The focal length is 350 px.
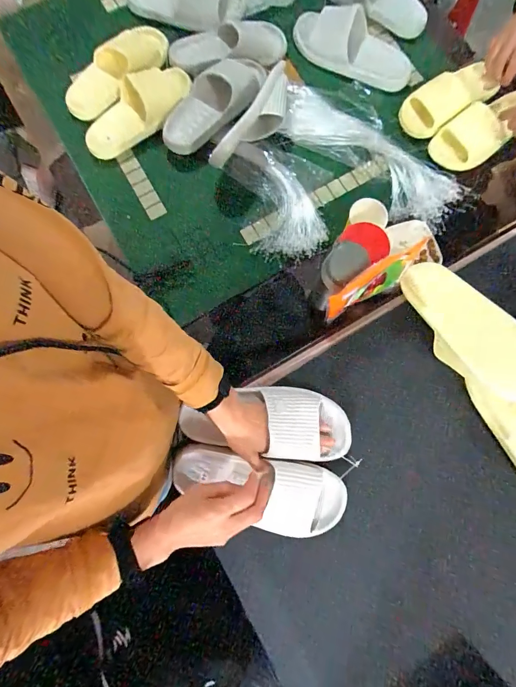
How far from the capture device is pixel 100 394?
33.9 cm

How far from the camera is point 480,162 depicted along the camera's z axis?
0.749 m

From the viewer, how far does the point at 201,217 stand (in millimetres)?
738

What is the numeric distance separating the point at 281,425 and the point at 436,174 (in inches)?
24.06

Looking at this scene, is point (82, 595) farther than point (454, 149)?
No

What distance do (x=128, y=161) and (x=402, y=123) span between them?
1.957ft

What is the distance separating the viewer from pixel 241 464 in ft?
1.750

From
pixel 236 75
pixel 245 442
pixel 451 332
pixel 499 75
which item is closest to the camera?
pixel 245 442

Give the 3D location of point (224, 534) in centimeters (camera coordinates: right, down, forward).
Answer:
(-4.2, 23.8, 43.1)

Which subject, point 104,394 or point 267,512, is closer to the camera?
point 104,394

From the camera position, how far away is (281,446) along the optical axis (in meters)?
0.495

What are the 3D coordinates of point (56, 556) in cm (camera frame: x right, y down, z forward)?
(-21.7, 22.9, 37.3)

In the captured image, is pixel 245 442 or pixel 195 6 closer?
pixel 245 442

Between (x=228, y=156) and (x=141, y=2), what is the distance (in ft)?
1.306

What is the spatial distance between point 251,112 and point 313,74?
0.811ft

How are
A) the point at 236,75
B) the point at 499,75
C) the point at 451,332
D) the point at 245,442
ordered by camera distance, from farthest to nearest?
the point at 499,75 → the point at 236,75 → the point at 451,332 → the point at 245,442

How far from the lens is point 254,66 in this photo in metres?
0.730

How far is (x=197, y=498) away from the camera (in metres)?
0.442

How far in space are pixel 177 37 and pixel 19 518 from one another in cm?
92.1

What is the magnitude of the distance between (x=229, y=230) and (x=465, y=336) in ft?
1.591

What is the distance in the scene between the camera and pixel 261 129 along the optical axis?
0.695 metres

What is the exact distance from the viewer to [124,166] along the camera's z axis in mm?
725

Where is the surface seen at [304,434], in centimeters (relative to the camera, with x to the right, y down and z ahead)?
(6.9, 13.5, 51.6)
